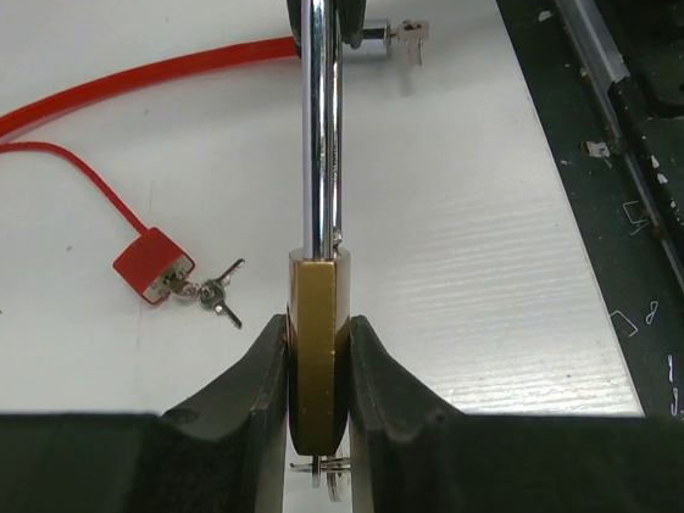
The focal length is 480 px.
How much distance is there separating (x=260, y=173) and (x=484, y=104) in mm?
139

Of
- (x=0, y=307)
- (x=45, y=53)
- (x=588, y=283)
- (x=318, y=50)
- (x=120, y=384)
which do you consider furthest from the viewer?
(x=45, y=53)

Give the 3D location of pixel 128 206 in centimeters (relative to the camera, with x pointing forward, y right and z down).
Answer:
(29.9, -13.6, -3.2)

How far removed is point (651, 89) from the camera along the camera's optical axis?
0.837 ft

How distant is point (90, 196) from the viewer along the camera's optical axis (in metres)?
0.309

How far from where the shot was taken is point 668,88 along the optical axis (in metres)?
0.252

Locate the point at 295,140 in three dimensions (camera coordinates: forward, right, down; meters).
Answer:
(0.295, -0.029, -0.072)

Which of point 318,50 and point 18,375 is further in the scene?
point 18,375

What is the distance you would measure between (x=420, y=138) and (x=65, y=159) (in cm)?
24.6

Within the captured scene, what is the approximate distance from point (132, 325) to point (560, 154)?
264 mm

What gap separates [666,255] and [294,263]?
0.723 feet

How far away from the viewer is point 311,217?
11.3cm

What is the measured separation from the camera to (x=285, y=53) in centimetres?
32.0

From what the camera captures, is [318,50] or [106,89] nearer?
[318,50]

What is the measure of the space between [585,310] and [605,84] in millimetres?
144

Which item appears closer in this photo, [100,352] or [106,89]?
[100,352]

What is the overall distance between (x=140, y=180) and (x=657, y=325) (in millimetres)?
305

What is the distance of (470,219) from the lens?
0.251 m

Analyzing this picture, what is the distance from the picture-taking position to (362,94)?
0.984 ft

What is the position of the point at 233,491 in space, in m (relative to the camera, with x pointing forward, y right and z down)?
(0.053, -0.012, 0.027)

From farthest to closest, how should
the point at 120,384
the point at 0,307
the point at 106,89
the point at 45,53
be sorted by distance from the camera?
the point at 45,53 > the point at 106,89 > the point at 0,307 > the point at 120,384

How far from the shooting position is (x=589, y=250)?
0.818 feet

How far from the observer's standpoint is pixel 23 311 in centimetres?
28.1
